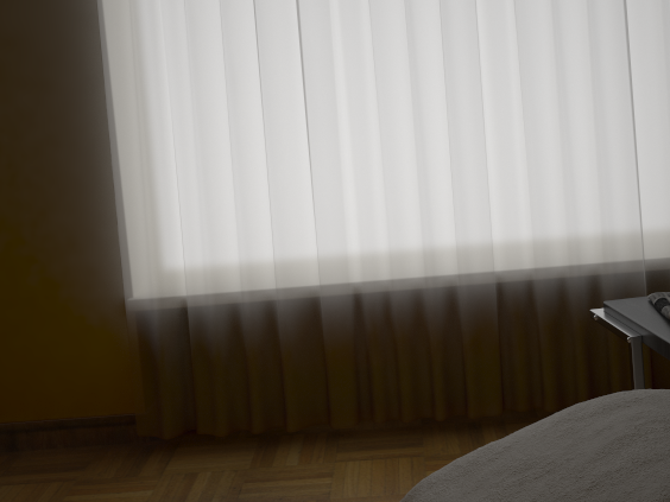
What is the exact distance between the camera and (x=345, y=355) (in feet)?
10.9

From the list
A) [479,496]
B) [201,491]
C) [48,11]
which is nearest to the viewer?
[479,496]

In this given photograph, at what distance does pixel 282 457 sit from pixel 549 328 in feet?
2.97

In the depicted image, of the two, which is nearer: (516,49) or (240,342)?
(516,49)

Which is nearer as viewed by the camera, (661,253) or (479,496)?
(479,496)

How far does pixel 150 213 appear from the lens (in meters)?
3.26

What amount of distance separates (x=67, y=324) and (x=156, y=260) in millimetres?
414

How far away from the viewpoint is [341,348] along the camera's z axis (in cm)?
331

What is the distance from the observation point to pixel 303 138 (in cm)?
325

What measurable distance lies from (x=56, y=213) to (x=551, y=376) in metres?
1.65

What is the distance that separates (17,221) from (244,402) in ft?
3.07

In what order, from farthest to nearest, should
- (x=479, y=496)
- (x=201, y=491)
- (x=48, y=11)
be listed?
1. (x=48, y=11)
2. (x=201, y=491)
3. (x=479, y=496)

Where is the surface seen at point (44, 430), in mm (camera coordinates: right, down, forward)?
(-949, 580, 3524)

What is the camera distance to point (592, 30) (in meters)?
3.09

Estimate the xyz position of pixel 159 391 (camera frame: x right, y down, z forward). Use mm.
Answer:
(-549, 435, 3366)

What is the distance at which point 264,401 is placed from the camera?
133 inches

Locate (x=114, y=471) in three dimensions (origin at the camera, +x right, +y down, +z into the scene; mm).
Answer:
(-668, 664, 3282)

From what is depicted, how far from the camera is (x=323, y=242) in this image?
3254mm

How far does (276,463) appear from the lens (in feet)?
10.6

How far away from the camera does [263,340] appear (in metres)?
3.35

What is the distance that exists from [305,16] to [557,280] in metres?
1.13

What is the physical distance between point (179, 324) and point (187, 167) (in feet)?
1.66

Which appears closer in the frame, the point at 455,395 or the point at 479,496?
the point at 479,496
